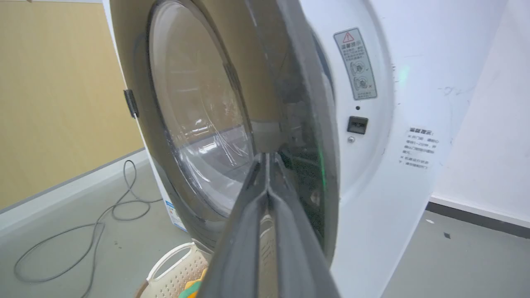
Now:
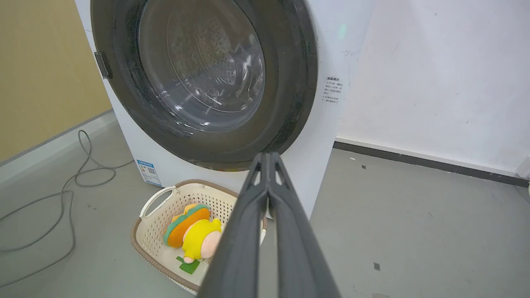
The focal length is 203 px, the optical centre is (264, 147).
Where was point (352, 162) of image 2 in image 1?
[430, 227]
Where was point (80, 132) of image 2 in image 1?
[127, 162]
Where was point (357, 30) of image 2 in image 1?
[471, 54]
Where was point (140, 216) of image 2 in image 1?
[148, 279]
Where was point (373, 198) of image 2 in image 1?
[461, 287]
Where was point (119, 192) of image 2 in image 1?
[146, 231]
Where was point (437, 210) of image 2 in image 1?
out of view
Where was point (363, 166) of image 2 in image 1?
[447, 234]
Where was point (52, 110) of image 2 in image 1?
[107, 140]
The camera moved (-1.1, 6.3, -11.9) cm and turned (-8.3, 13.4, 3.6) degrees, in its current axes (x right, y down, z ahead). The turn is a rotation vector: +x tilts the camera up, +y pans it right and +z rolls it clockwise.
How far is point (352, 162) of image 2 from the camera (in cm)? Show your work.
Same point in image 1: (430, 227)
Lens distortion: too large to triangulate
Depth ≈ 94.9 cm
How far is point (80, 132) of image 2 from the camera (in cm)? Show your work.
Same point in image 1: (127, 162)
Lens distortion: too large to triangulate
Depth ≈ 101.5 cm
